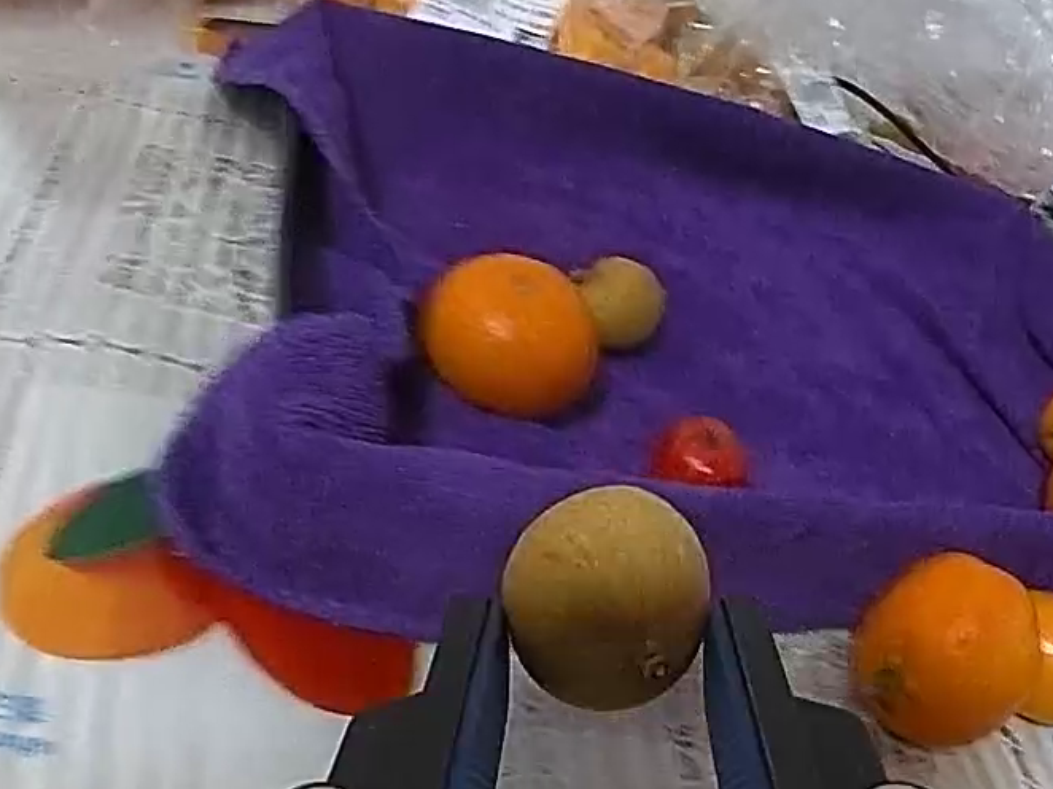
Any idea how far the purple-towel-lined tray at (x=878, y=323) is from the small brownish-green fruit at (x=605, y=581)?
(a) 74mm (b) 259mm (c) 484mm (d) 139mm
b
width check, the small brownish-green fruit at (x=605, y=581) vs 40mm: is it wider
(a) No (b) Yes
a
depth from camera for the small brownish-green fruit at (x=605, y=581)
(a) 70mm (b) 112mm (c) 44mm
b
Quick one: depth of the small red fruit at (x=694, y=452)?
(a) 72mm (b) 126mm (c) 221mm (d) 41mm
c
